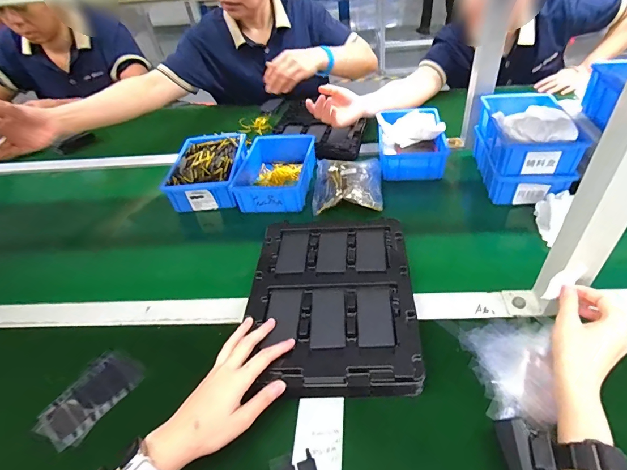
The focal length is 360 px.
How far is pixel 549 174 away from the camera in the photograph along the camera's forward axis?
58.0 cm

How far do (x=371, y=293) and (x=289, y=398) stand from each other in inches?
6.51

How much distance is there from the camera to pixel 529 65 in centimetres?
98.3

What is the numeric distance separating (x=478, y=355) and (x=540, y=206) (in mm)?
317

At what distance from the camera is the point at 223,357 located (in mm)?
426

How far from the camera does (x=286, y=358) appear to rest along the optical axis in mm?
433

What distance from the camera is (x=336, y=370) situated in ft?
1.346

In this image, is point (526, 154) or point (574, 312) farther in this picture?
point (526, 154)

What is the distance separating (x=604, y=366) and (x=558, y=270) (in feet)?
0.373

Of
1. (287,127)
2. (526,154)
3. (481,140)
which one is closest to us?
(526,154)

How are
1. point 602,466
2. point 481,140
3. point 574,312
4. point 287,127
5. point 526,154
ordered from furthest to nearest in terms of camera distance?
point 287,127 → point 481,140 → point 526,154 → point 574,312 → point 602,466

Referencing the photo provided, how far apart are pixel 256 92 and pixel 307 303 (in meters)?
0.862

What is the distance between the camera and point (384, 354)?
413 millimetres

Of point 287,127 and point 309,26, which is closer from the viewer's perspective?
point 287,127

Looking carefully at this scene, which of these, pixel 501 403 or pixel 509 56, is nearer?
pixel 501 403

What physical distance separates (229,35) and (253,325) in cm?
89.7

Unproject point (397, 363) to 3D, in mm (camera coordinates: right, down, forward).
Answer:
(96, 146, 401)

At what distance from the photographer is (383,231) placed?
1.886 ft

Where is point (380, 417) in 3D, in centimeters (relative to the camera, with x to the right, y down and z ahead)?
(7.7, 20.6, 39.8)

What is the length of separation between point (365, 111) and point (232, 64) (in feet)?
1.645

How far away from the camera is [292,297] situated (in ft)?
1.632

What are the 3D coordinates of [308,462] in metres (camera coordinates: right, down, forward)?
(-0.004, 0.238, 0.377)

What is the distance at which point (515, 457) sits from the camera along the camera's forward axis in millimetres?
315
